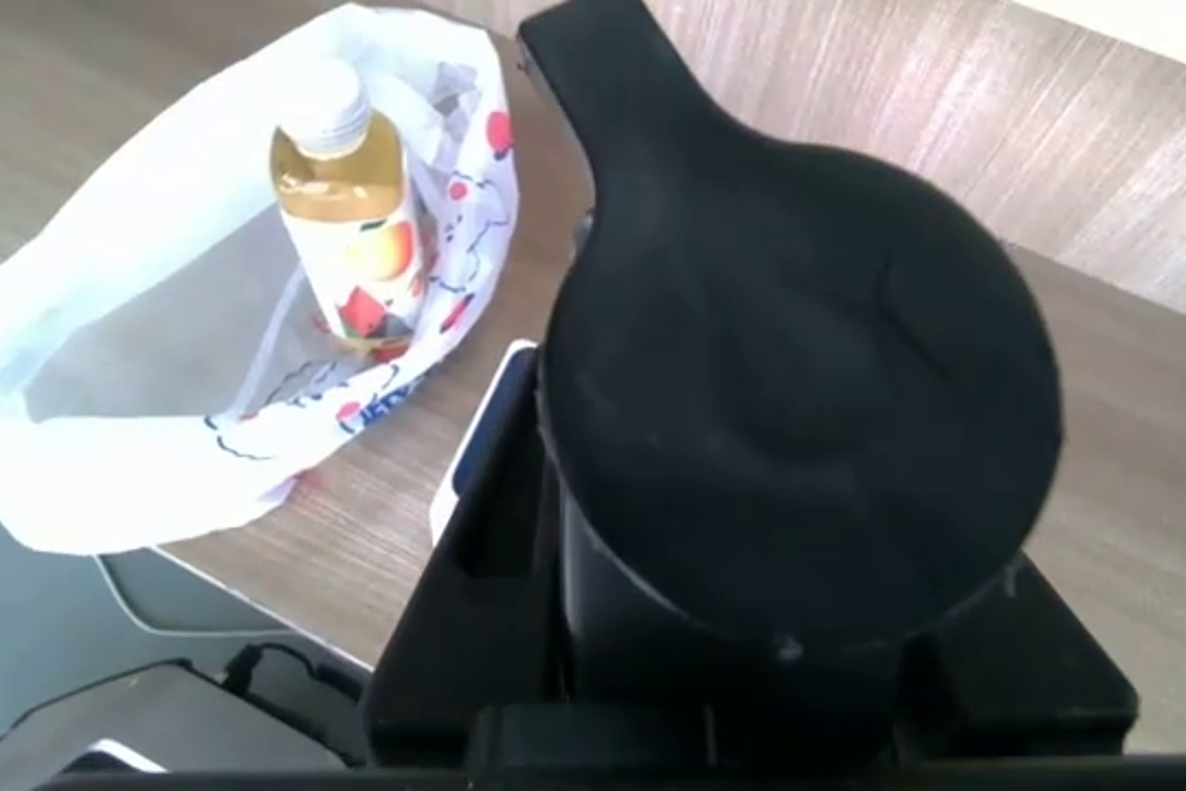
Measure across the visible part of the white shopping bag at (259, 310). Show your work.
Actual span ≈ 18.4 cm
Opposite edges: (124, 148), (358, 430)
Apparent span = √((358 − 124)² + (430 − 148)²) = 366 px
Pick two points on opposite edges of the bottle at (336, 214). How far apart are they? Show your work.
Actual span ≈ 6.3 cm
Opposite edges: (288, 229), (412, 193)
Apparent span = √((412 − 288)² + (229 − 193)²) = 129 px
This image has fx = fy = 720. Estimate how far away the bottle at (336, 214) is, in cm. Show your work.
Distance = focal length × actual span / apparent span = 720 × 6.3 / 129 = 35.2 cm
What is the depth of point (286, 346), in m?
0.447
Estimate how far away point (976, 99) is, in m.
0.495
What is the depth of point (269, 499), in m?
0.388
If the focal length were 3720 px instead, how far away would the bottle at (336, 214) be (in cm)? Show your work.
Distance = focal length × actual span / apparent span = 3720 × 6.3 / 129 = 181.7 cm
